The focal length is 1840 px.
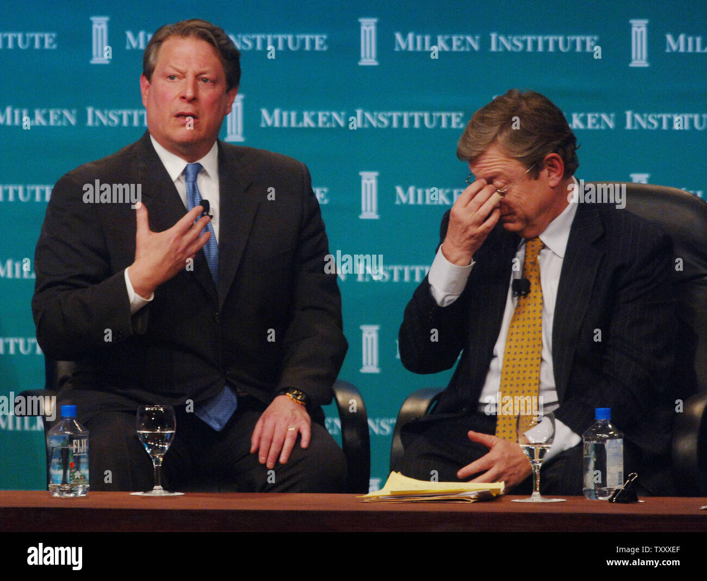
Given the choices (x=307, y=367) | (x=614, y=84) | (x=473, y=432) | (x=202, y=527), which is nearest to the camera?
(x=202, y=527)

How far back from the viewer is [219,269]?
17.5 feet

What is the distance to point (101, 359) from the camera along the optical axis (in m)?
5.17

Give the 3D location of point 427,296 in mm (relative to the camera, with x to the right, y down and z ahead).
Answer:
(214, 18, 5320)

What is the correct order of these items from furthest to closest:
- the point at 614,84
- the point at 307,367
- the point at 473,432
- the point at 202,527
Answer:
the point at 614,84
the point at 307,367
the point at 473,432
the point at 202,527

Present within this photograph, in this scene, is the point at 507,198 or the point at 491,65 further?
the point at 491,65

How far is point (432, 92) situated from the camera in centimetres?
768

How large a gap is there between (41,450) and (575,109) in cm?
265

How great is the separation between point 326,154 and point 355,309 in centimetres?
67

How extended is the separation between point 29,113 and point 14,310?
83 cm

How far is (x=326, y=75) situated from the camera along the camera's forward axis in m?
7.71

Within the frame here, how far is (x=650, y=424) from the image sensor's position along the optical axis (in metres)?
4.97

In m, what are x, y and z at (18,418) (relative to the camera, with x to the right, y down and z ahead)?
(-1.40, 0.53, 7.68)

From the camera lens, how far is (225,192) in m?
5.54

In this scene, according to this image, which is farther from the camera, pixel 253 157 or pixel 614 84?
pixel 614 84

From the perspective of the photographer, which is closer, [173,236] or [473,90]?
[173,236]

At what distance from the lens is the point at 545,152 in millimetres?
5480

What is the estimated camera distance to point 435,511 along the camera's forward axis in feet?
11.4

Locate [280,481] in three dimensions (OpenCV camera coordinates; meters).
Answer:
(-0.19, 0.49, 4.73)

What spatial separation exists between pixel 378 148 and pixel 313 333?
251cm

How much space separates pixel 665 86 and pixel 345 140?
1353 millimetres

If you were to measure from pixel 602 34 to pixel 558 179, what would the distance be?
227 cm

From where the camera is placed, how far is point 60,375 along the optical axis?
17.5ft
